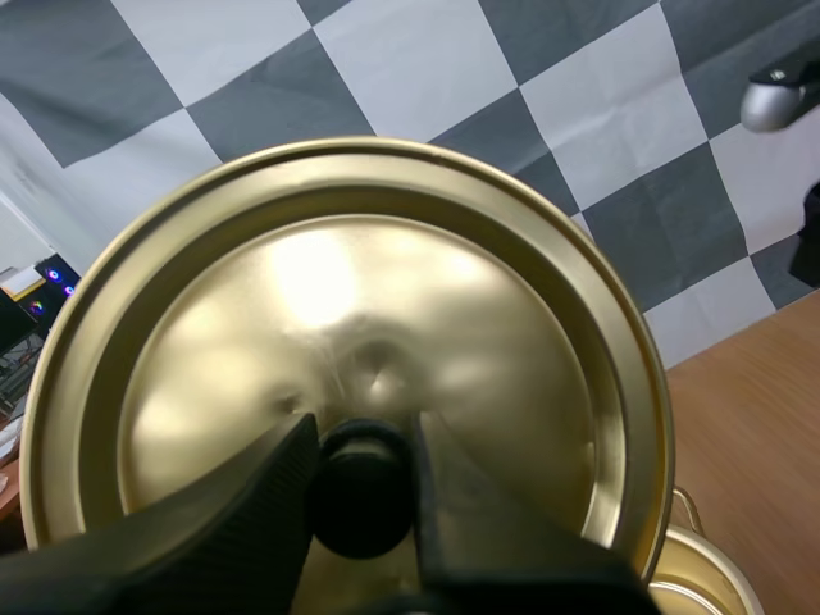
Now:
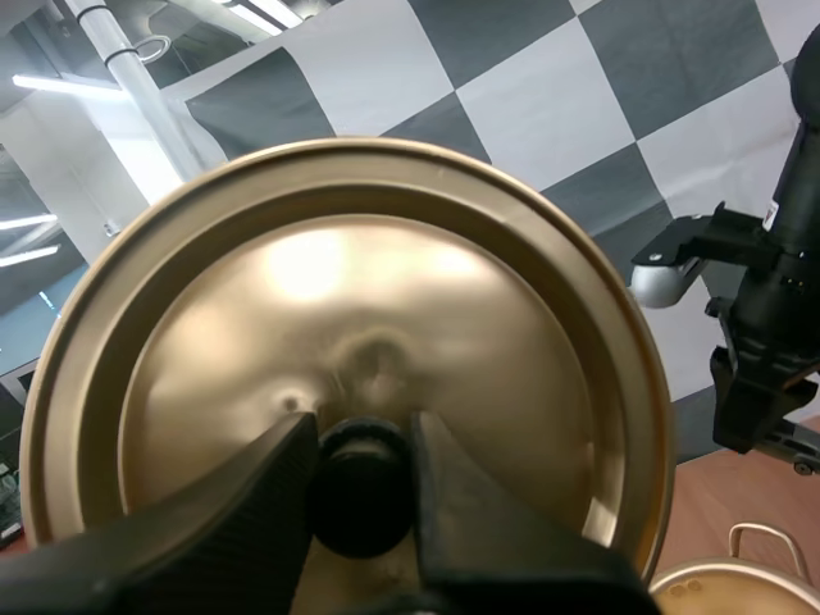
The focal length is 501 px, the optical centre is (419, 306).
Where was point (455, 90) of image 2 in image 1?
[312, 27]
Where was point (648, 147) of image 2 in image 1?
[531, 94]
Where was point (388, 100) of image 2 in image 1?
[232, 40]
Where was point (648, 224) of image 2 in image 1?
[539, 178]
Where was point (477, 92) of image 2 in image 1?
[339, 30]
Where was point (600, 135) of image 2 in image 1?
[481, 80]
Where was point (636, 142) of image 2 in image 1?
[518, 88]
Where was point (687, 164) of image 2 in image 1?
[571, 112]
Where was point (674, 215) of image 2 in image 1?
[561, 169]
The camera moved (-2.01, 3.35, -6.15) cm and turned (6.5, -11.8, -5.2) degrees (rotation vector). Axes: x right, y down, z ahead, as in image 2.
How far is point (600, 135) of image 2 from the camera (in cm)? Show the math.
Same point in image 1: (481, 80)
Lens distortion: small
Without the rotation = (481, 80) rotated by (-6.5, 11.8, 5.2) degrees = (603, 147)
Shift in y = 147 - 135 = 12 px
Pixels from centre = 147 - 306 = -159 px
Depth = (focal length * move down - pixels from centre * move ahead) / shift = (501 * 3.35 - (-159) * (-6.15)) / 12 = (1678.35 - 977.85) / 12 = 700.5 / 12 = 58.4 cm
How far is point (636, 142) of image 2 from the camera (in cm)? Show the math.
Same point in image 1: (518, 88)
Lens distortion: small
Without the rotation = (518, 88) rotated by (-6.5, 11.8, 5.2) degrees = (643, 155)
Shift in y = 155 - 142 = 13 px
Pixels from centre = 155 - 306 = -151 px
Depth = (focal length * move down - pixels from centre * move ahead) / shift = (501 * 3.35 - (-151) * (-6.15)) / 13 = (1678.35 - 928.65) / 13 = 749.7 / 13 = 57.7 cm
